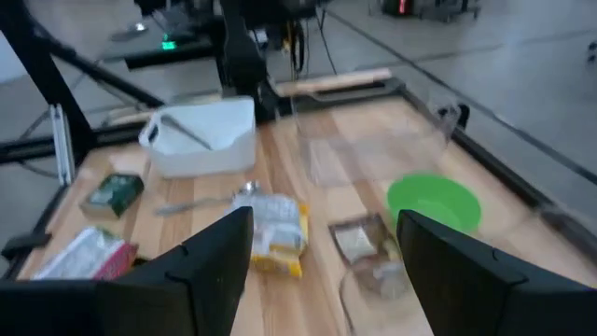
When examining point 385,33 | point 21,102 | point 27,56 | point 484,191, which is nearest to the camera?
point 484,191

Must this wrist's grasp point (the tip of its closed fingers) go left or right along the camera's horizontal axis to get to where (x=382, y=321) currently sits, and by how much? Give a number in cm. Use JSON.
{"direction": "right", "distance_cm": 8.2}

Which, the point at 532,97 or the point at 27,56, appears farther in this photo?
the point at 532,97

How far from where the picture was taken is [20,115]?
2.537m

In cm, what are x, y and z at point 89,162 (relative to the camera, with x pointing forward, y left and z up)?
(61.6, 43.0, 1.4)

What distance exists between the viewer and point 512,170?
1.586 feet

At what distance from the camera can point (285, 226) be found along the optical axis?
0.400 meters

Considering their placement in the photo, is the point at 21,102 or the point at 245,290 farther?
the point at 21,102

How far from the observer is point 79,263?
1.202 ft

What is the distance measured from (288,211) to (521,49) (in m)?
4.075

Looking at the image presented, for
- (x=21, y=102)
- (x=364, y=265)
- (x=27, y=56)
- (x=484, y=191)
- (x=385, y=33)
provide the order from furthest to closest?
(x=385, y=33) > (x=21, y=102) > (x=27, y=56) > (x=484, y=191) > (x=364, y=265)

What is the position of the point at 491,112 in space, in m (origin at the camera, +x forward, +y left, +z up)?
(2.386, -1.526, 0.452)

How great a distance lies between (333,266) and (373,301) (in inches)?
2.56

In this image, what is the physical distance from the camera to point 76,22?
372.0 cm

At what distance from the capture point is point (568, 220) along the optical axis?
400 mm

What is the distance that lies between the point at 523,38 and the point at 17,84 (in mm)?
5643

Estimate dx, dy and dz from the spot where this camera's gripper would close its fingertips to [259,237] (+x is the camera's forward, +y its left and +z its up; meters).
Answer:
(0.275, 0.060, -0.068)

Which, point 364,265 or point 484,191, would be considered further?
point 484,191

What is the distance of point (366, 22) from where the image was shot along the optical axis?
4526 mm

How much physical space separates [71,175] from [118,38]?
771 millimetres

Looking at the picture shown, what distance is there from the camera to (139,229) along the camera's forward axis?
0.463 m

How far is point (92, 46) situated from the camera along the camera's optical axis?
3.214 meters

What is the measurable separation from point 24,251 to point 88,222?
3.33 inches

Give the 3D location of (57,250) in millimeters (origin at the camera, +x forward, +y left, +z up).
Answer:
(441, 354, -119)

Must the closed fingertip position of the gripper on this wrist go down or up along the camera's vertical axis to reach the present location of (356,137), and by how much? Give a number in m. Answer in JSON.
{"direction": "up", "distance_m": 0.083}

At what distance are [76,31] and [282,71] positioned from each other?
2580mm

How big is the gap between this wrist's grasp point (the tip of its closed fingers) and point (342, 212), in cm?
36.1
